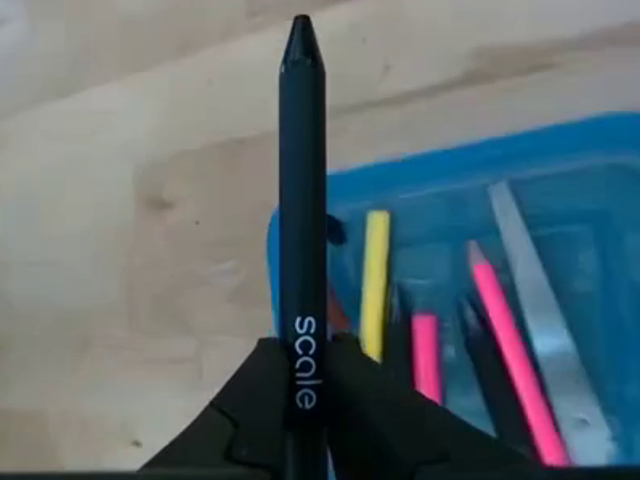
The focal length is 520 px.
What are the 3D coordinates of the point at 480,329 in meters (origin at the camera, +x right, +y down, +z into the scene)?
(0.059, 0.034, 0.202)

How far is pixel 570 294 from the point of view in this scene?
0.637 feet

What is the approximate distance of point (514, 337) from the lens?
0.194 m

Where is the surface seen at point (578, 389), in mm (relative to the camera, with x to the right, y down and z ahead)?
(87, 51, 187)

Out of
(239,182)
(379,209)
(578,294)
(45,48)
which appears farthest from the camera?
(45,48)

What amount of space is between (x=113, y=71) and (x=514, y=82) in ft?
0.692

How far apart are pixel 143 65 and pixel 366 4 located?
0.415ft

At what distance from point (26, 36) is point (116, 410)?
247mm

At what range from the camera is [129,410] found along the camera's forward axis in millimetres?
278

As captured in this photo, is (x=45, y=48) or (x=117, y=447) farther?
(x=45, y=48)

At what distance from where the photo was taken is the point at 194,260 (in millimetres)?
263

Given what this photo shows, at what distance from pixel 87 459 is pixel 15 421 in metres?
0.071

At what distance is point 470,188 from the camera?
8.21 inches

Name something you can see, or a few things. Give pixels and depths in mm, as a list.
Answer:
- yellow pencil (376,283): 212 mm

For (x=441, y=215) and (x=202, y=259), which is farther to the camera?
(x=202, y=259)

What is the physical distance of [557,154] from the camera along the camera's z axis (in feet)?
0.648

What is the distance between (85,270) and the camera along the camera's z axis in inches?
11.60

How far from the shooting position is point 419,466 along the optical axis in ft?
0.199
